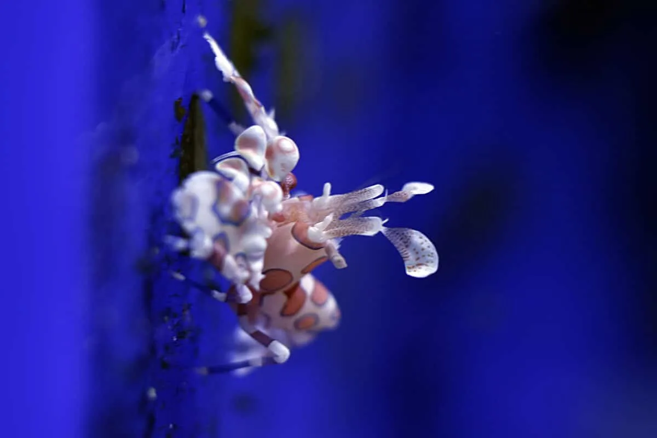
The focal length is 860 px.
<question>Distance of the harlequin shrimp from the lens (cm)?</question>
<answer>Roughly 10cm.</answer>
<question>Please tell me the depth of the surface at (56,35) as seen from the camera. Give it in cm.</question>
<answer>Roughly 8cm.</answer>
<question>Estimate depth: the surface at (58,223). Give it in cm.</question>
<answer>Roughly 8cm.</answer>
<question>how far away is the surface at (65,155) from the camera in this shot
Give it in cm.</question>
<answer>Roughly 8cm.</answer>
<question>Estimate the real-world distance between the surface at (65,155) and the harlequin shrimp at pixel (278,230). Give it in cm.</question>
<answer>Roughly 3cm.</answer>
<question>How much distance separates the camera from the surface at (103,368) (cm)?</question>
<answer>Roughly 9cm.</answer>
<question>Q: distance between the surface at (56,35) and the surface at (103,368) (cm)?</question>
<answer>Roughly 3cm.</answer>
